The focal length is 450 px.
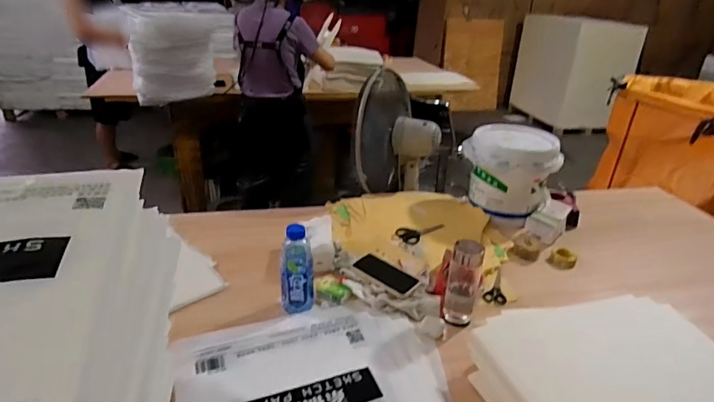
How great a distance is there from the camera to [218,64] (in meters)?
2.400

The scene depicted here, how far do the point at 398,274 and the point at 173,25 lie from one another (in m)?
1.840

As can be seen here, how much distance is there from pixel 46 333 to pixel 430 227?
988 millimetres

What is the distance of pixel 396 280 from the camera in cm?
102.8

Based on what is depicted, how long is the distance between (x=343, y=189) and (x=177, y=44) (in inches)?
49.69

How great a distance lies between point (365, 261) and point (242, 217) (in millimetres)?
354

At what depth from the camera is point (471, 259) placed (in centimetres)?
90.9

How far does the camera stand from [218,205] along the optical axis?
2.740 m

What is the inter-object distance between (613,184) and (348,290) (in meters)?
1.684

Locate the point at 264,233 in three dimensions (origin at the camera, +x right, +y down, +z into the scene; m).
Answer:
(-0.245, 0.086, 1.207)

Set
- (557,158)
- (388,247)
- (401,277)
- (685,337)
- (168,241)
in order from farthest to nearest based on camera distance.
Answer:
1. (557,158)
2. (388,247)
3. (401,277)
4. (685,337)
5. (168,241)

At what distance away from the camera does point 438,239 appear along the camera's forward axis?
1.212 m

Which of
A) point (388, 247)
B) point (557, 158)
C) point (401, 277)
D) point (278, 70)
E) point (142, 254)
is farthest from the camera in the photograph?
point (278, 70)

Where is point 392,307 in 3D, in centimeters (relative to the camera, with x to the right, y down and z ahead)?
(7.6, 22.7, 96.9)

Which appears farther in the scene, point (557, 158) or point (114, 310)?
point (557, 158)

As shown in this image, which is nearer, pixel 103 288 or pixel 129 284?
pixel 103 288

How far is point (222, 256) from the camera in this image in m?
1.144

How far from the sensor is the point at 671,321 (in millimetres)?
850

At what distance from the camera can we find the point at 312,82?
259.3 cm

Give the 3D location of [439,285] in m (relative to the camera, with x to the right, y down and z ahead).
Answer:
(0.192, 0.198, 1.063)

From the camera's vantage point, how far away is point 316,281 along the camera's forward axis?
3.409ft

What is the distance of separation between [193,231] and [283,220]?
0.231 m

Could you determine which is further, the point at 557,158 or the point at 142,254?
the point at 557,158
